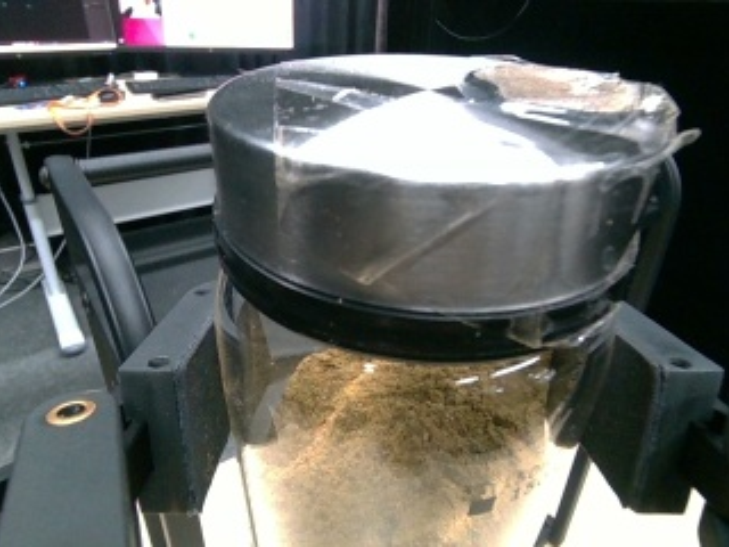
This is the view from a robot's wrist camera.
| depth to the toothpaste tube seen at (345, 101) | no toothpaste tube visible |
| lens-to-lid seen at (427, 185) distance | 5.0 cm |
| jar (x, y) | (415, 377) |
